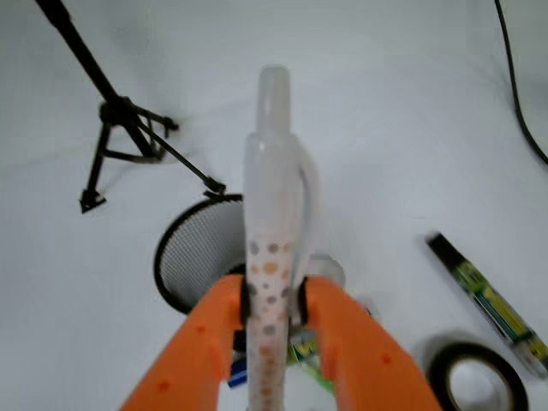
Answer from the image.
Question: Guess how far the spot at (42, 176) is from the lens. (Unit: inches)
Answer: 16.8 in

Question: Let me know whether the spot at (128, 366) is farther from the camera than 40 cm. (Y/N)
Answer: N

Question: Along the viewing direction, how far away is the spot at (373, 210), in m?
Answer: 0.322 m

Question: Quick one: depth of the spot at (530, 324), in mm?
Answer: 238 mm

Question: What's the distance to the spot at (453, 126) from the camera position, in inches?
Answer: 15.2 in

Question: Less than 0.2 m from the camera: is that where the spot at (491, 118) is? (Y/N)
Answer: N

